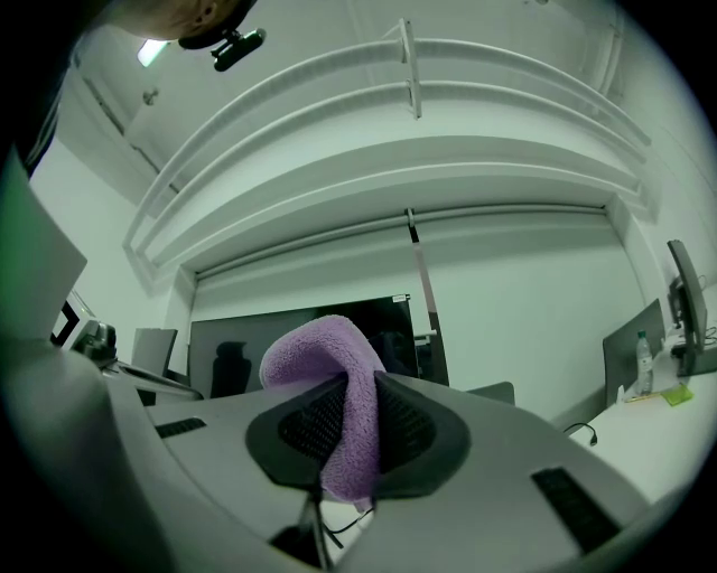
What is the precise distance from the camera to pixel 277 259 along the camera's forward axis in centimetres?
101.5

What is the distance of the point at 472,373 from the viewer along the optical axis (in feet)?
1.820

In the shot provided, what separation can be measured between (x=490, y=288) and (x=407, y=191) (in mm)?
591

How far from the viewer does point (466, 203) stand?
0.789m

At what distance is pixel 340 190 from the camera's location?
2.531 ft

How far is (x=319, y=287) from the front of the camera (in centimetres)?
86.1

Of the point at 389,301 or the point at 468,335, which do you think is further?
the point at 468,335

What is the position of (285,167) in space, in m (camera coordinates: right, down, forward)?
(-0.432, -0.689, 0.796)

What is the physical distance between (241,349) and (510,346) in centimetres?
92.3

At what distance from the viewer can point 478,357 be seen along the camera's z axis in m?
0.568

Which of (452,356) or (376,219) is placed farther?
(376,219)

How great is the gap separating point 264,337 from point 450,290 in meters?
0.710

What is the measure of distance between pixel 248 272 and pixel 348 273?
74.7 cm

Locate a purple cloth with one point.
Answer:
(324, 350)

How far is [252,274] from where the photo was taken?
1025 mm

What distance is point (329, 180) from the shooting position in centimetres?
86.3

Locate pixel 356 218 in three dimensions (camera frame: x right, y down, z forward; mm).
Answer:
(-25, -383, 893)

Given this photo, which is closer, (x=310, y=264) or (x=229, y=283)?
(x=310, y=264)
